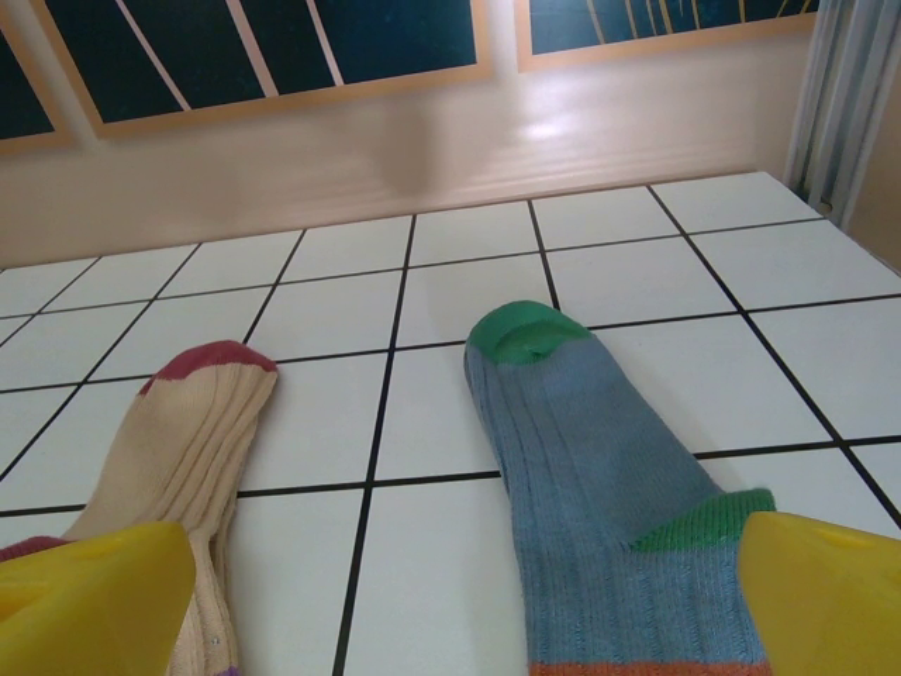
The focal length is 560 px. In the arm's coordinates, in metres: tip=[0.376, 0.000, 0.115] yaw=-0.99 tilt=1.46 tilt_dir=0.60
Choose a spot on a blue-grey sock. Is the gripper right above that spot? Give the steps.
Blue-grey sock: at (620, 480)
Going straight down, the gripper lands: below the image
Error right in the image: about 0.051 m
Error up in the image: about 0.092 m
Image right, in the arm's axes = (cos(yaw), sin(yaw)) = (cos(-0.99), sin(-0.99)) = (0.549, -0.836)
Image up, in the arm's axes = (-sin(yaw), cos(yaw)) = (0.836, 0.549)
Move = error right * image right + error up * image up = 0.051 * (0.549, -0.836) + 0.092 * (0.836, 0.549) = (0.105, 0.008) m
New position = tip + move = (0.376, 0.000) + (0.105, 0.008) = (0.481, 0.008) m
Length of the move = sqrt(0.105^2 + 0.008^2) = 0.105 m
Lined up (within 0.02 m)? 0.105 >= 0.02, so no
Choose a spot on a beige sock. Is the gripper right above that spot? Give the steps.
Beige sock: at (185, 438)
Going straight down, the gripper lands: below the image
Error right in the image: about -0.147 m
Error up in the image: about 0.143 m
Image right, in the arm's axes = (cos(yaw), sin(yaw)) = (cos(-0.99), sin(-0.99)) = (0.549, -0.836)
Image up, in the arm's axes = (-sin(yaw), cos(yaw)) = (0.836, 0.549)
Move = error right * image right + error up * image up = -0.147 * (0.549, -0.836) + 0.143 * (0.836, 0.549) = (0.039, 0.201) m
New position = tip + move = (0.376, 0.000) + (0.039, 0.201) = (0.415, 0.201) m
Length of the move = sqrt(0.039^2 + 0.201^2) = 0.205 m
Lined up (within 0.02 m)? 0.205 >= 0.02, so no
